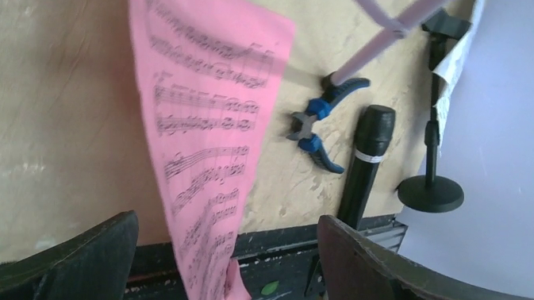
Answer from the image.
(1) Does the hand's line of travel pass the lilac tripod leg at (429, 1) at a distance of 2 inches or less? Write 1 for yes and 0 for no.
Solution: 0
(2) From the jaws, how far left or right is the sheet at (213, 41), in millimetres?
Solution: 16 millimetres left.
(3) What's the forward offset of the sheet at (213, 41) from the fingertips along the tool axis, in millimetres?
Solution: About 159 millimetres.
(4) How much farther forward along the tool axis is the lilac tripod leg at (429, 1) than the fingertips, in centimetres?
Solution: About 11.5 centimetres.
